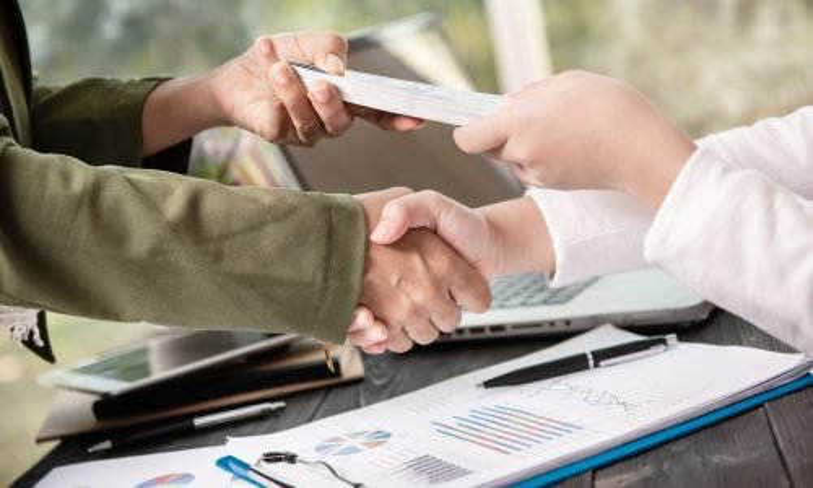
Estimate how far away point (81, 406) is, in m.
1.44
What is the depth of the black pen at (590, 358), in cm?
131.7
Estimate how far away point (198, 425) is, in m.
1.38
